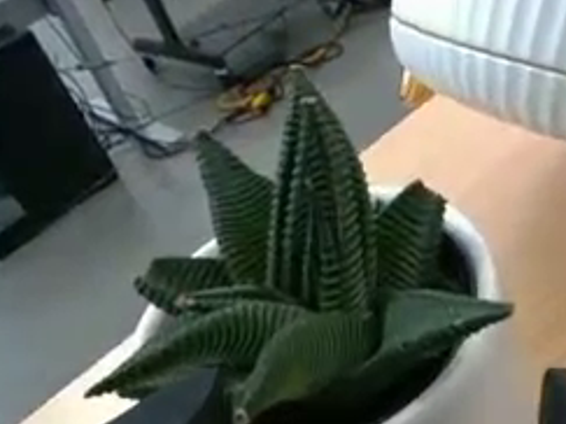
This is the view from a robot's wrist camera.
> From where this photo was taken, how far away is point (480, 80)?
0.6 feet
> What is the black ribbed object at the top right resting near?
It's white, not black, and it's near the table's edge.
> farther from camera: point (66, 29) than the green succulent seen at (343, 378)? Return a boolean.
true
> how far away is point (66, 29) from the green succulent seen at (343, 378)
8.5 feet
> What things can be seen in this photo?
A spiky succulent in a pot, a white ribbed object, a light wooden surface, a grey floor, cables and a dark boxy object are in view.
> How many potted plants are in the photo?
There is one potted plant.
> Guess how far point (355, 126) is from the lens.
7.4 feet
